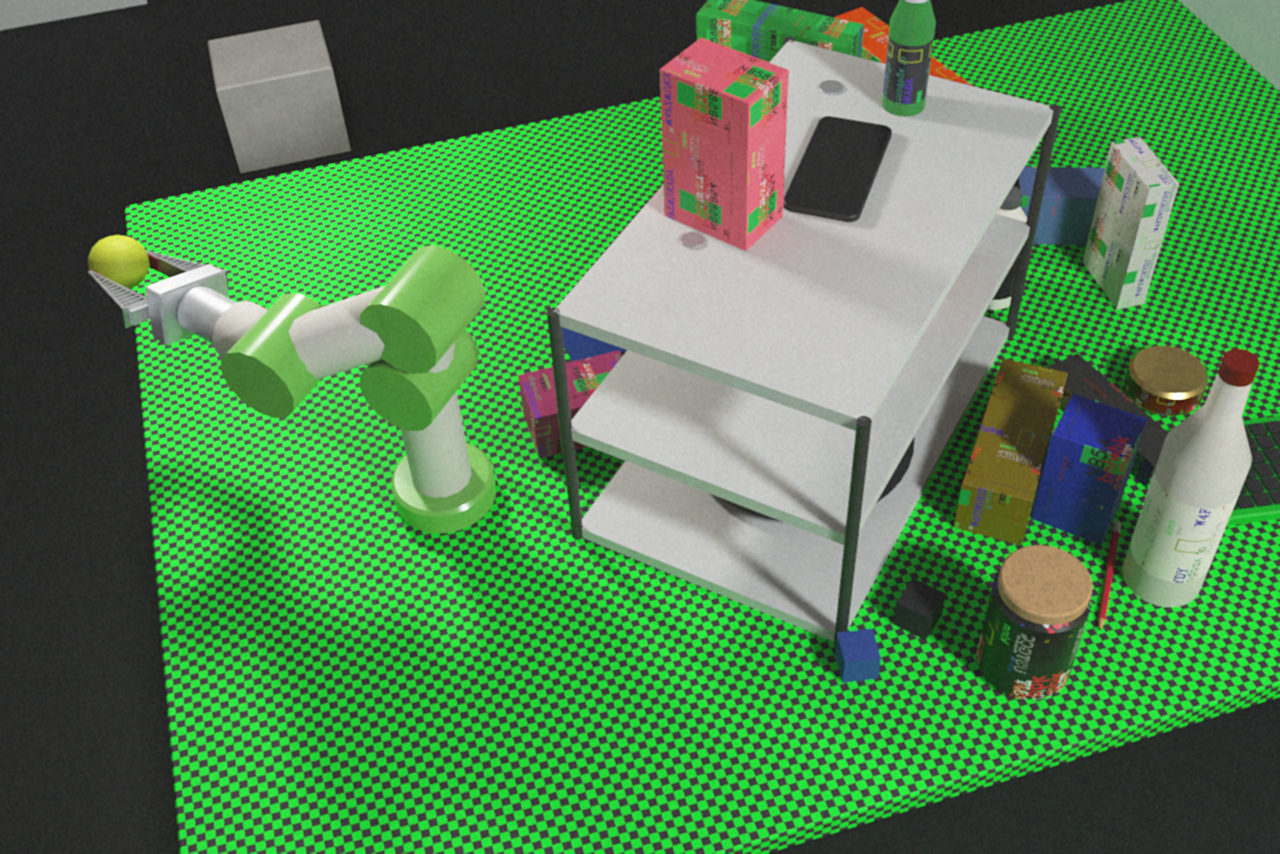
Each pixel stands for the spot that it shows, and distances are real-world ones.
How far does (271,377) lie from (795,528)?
547 mm

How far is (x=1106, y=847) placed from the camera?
6.300 feet

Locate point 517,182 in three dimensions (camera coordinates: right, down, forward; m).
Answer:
(-0.166, -0.331, 1.930)

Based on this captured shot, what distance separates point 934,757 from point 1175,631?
0.285m

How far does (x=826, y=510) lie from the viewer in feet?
4.259

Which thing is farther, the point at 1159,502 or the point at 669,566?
the point at 669,566

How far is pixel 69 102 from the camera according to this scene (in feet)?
10.712

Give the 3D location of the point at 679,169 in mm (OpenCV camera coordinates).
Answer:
(36, -236, 1308)

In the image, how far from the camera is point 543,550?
58.67 inches

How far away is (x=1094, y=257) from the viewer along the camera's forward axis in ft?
5.705

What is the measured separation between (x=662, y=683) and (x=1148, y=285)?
78.3cm

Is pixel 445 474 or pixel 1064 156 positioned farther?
pixel 1064 156

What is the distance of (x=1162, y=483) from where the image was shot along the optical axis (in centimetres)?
131.8

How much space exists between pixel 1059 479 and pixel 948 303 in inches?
8.40

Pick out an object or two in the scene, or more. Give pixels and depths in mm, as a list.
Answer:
- coin (692,240): 1332 mm

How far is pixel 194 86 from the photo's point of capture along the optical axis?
3291mm

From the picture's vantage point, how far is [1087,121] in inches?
77.80

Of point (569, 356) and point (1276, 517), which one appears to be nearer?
point (1276, 517)
